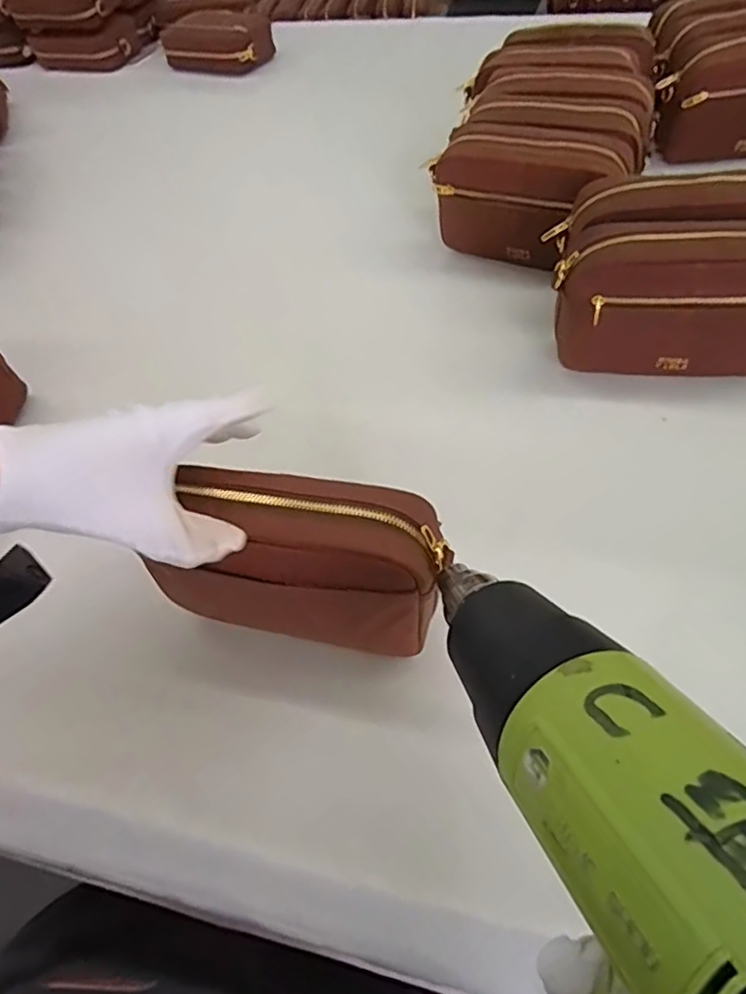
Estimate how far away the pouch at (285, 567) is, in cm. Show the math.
Edge pixels: (143, 561), (430, 621)
Real span ≈ 18.5 cm
Span in the image = sqrt((430 - 143)^2 + (621 - 561)^2) = 293 px
Focal length ≈ 600 px
Distance = focal length * real span / span in the image = 600 * 18.5 / 293 = 37.9 cm
